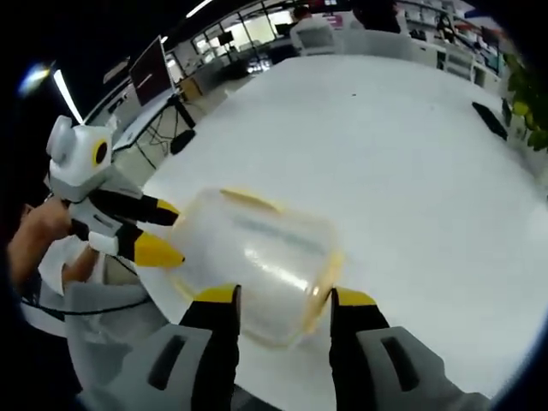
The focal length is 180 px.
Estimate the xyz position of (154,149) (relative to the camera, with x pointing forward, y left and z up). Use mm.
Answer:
(751, 670, 313)

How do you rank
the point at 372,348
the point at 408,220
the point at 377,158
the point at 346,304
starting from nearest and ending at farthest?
the point at 372,348, the point at 346,304, the point at 408,220, the point at 377,158

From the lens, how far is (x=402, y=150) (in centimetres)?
23.3

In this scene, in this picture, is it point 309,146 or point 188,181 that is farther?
point 188,181

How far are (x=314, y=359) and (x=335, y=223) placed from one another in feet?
0.52

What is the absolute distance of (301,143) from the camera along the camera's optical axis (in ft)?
0.99

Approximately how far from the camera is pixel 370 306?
7.5 centimetres

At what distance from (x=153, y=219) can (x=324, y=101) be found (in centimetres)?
41.9

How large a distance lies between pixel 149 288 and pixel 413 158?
0.49m

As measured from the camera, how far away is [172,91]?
435 mm

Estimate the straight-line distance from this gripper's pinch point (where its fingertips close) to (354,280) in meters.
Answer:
0.08

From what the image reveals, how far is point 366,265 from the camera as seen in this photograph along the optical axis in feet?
0.56

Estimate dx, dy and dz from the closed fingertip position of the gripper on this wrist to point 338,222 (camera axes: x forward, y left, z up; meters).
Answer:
(0.080, -0.057, 0.039)

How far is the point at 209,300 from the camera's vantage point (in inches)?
3.20

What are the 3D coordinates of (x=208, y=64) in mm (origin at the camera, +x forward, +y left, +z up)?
(3321, 1895, 3748)

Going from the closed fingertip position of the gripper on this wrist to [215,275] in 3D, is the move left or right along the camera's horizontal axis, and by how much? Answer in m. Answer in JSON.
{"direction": "left", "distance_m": 0.089}

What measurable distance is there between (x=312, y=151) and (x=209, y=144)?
276 millimetres

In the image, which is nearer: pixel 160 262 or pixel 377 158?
pixel 160 262

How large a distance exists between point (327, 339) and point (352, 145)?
0.900 ft

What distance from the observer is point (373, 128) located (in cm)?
27.6

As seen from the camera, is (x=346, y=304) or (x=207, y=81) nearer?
(x=346, y=304)

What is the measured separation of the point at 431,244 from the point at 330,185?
0.509 feet

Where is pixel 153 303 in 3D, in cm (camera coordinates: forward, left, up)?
(22.5, 22.2, -16.5)

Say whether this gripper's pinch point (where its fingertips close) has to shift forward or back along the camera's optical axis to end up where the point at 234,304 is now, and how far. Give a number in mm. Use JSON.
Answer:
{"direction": "back", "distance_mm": 46}

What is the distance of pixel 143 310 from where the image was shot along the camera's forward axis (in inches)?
7.74

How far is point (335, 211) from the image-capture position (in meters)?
0.22

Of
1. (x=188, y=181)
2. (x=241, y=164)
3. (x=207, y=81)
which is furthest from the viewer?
(x=207, y=81)
